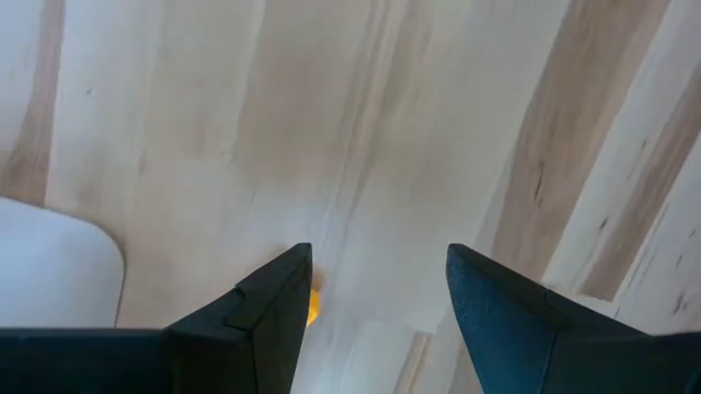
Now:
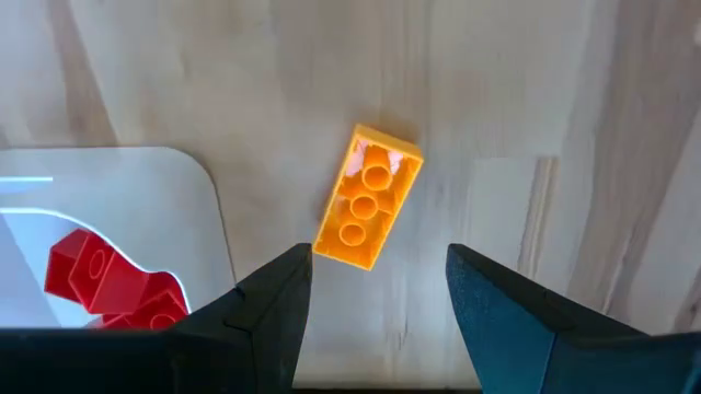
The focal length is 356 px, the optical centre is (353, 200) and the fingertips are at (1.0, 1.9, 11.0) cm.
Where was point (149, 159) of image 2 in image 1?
[68, 233]
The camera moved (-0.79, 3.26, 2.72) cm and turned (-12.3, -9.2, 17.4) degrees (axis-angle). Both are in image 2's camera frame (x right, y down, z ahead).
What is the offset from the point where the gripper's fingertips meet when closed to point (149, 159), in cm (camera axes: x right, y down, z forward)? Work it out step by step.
In image 1: (68, 233)
Lens distortion: small
Corrected for the turn = (68, 233) rotated by (12.3, 9.2, -17.4) degrees = (164, 224)
Shift in y = 224 - 159 = 65 px
Pixels from centre = 224 - 200 = 24 px
Depth = (focal length * move down - pixels from centre * move ahead) / shift = (356 * 3.26 - 24 * 2.72) / 65 = (1160.56 - 65.28) / 65 = 1095.28 / 65 = 16.9 cm
Right of the camera = (x - centre x) * depth / focal length = (149 - 353) * 16.9 / 356 = -9.7 cm
Down from the camera = (y - centre y) * depth / focal length = (159 - 200) * 16.9 / 356 = -1.9 cm
From the fingertips = (right, down, depth) - fingertips = (-9.7, -1.9, 16.9) - (1.0, 1.9, 11.0) = (-10.7, -3.8, 5.9) cm
Would the fingertips close on that exact spot? no
